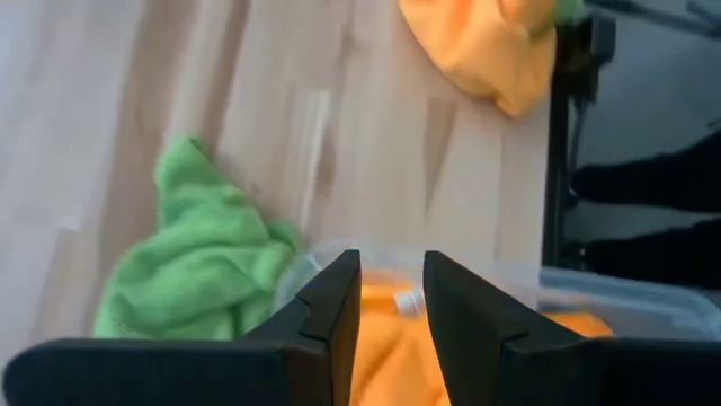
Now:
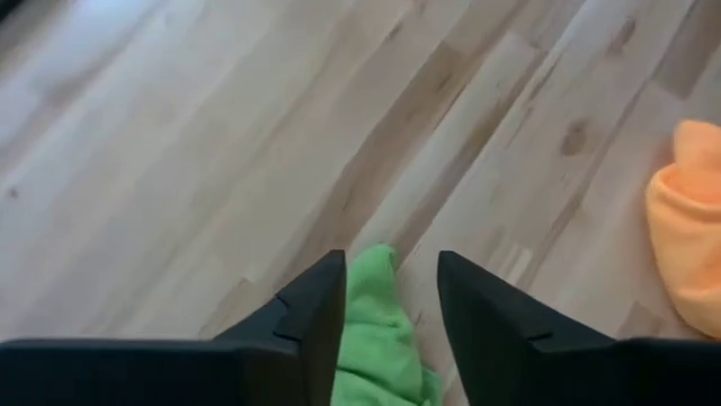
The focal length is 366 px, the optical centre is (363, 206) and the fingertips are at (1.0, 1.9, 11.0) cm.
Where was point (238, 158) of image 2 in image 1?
out of view
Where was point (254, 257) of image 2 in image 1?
[66, 204]
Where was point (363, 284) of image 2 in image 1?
[178, 172]
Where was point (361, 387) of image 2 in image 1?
[203, 255]
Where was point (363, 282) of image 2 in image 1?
[176, 172]
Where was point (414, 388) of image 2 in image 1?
[258, 235]
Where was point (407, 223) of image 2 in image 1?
[205, 112]
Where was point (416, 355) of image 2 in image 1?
[252, 211]
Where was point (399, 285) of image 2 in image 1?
[222, 168]
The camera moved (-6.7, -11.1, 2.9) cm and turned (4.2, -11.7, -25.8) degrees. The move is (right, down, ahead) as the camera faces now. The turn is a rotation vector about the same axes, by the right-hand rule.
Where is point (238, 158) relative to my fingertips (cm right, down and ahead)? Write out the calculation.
Same point in image 1: out of view, so can't triangulate
Estimated depth ≈ 31.4 cm
Right of the camera = (x − centre x) × depth ÷ focal length = (238 − 363) × 31.4 ÷ 366 = -10.7 cm
Down from the camera = (y − centre y) × depth ÷ focal length = (158 − 206) × 31.4 ÷ 366 = -4.1 cm
Offset = (right, down, depth) − fingertips = (-10.7, -4.1, 31.4) − (1.0, 1.9, 11.0) = (-11.7, -6.0, 20.4) cm
If I closed now, would that point be between the fingertips? no
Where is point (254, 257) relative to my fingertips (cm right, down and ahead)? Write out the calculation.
Same point in image 1: (66, 204)
Lens distortion: small
With the camera's turn undone = (66, 204) rotated by (-4.2, 11.7, 25.8) degrees = (193, 131)
Parallax in y = 131 − 257 = -126 px
Pixels from centre = 131 − 206 = -75 px
Depth = (focal length × move down − pixels from centre × move ahead) ÷ parallax = (366 × (-11.1) − (-75) × 2.9) ÷ (-126) = (-4062.6 − (-217.5)) ÷ (-126) = -3845.1 ÷ (-126) = 30.5 cm
Right of the camera = (x − centre x) × depth ÷ focal length = (254 − 363) × 30.5 ÷ 366 = -9.1 cm
Down from the camera = (y − centre y) × depth ÷ focal length = (257 − 206) × 30.5 ÷ 366 = 4.2 cm
Offset = (right, down, depth) − fingertips = (-9.1, 4.2, 30.5) − (1.0, 1.9, 11.0) = (-10.1, 2.3, 19.5) cm
If I closed now, would that point be between the fingertips? no
